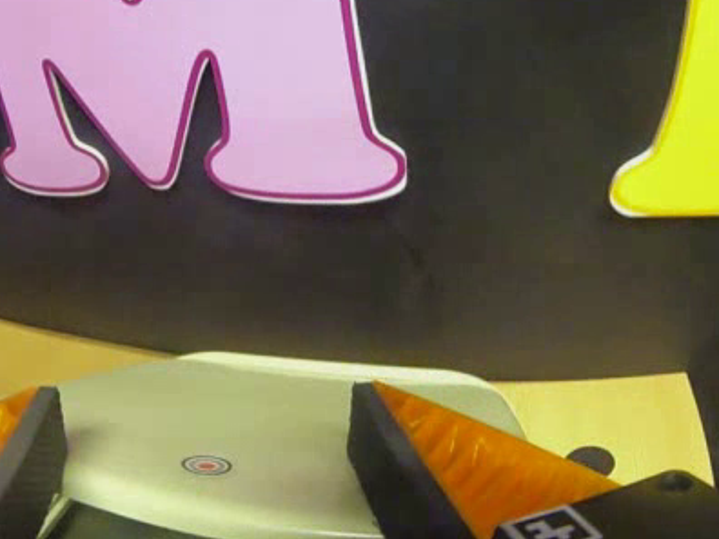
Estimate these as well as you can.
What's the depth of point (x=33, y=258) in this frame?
21.8 inches

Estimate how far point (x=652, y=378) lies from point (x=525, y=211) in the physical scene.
13.9 inches

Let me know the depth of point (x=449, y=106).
14.3 inches

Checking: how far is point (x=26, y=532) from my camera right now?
3.9 inches

